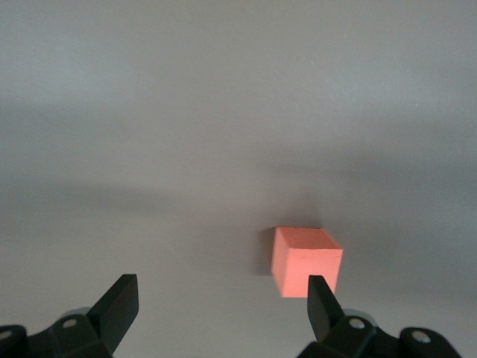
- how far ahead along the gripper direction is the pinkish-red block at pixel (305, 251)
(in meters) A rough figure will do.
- 0.14 meters
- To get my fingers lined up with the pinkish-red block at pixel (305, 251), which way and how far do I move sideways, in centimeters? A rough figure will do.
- 8 centimeters right
